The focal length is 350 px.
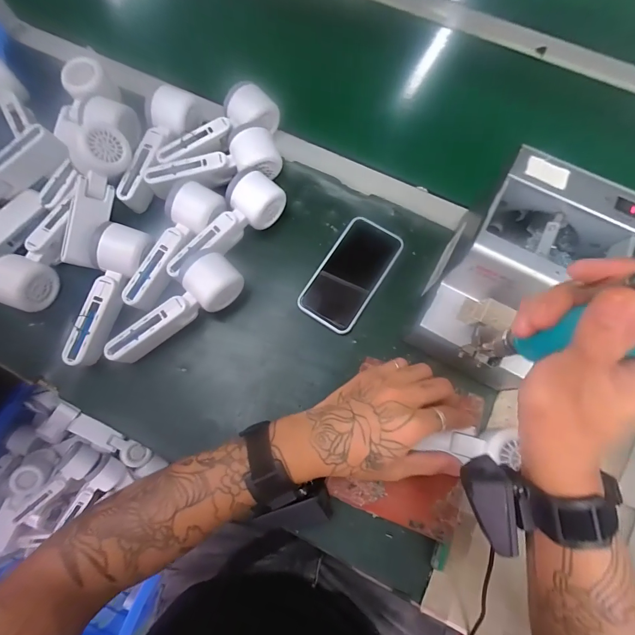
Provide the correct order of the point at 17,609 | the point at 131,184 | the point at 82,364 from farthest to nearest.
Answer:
the point at 131,184 → the point at 82,364 → the point at 17,609

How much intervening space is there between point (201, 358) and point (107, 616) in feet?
2.058

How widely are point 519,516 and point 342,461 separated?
13.1 cm

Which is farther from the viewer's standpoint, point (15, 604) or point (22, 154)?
point (22, 154)

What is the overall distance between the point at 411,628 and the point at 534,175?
54.6 cm

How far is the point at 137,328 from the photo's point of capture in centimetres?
37.6

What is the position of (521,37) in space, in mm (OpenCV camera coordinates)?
(317, -436, 556)

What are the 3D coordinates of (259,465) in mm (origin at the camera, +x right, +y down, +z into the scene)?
(-54, 138, 323)

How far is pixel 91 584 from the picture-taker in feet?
0.868

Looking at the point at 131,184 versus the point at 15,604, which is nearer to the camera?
the point at 15,604

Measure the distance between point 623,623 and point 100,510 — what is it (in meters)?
0.388

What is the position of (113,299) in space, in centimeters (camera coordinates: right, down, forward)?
(-22.9, -2.0, 38.6)

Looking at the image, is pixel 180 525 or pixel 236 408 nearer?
pixel 180 525

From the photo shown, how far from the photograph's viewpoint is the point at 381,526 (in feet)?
1.197

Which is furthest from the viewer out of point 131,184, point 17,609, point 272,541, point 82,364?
point 272,541

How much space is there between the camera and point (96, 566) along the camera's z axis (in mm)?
267

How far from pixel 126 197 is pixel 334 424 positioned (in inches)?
14.25

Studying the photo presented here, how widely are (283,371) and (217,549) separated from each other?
0.284 m

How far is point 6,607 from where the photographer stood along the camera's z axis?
236mm

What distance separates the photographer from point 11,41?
48.4 centimetres

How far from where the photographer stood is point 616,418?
19.8 centimetres

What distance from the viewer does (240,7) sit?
3.193 ft

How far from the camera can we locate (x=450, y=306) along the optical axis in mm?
348
